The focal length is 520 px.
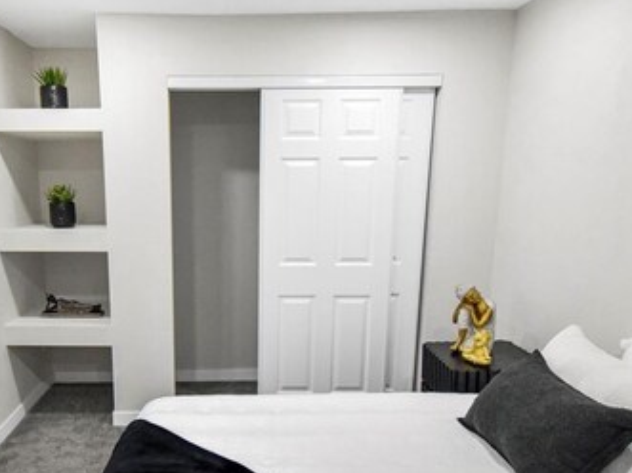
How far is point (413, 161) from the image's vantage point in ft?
11.1

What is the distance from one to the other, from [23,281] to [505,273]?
3004mm

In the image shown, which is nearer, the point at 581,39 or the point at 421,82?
the point at 581,39

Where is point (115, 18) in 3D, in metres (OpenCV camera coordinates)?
(-1.13, -1.20, 2.90)

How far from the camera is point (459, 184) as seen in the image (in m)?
3.36

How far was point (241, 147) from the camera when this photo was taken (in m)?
3.76

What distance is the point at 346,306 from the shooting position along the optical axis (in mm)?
3358

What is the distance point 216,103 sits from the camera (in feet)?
12.1

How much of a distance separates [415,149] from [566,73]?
82cm

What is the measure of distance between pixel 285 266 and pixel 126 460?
1793 millimetres

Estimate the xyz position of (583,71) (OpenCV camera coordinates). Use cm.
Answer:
(116, -72, 272)

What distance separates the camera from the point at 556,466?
1624mm

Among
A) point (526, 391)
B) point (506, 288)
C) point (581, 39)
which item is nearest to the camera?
point (526, 391)

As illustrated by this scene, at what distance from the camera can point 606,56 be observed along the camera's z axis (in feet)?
8.43

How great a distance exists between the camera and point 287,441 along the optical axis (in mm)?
1857

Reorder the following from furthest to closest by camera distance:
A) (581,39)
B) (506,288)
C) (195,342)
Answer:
(195,342)
(506,288)
(581,39)

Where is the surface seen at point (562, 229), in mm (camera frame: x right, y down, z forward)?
(1136, -11, 2778)

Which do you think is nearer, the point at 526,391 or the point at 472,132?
the point at 526,391

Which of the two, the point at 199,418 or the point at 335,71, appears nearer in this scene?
the point at 199,418

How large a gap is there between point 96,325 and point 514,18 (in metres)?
2.97

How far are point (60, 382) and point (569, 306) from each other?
10.9ft

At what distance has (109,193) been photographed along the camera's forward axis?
2942mm

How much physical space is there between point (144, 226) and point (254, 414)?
4.75 ft
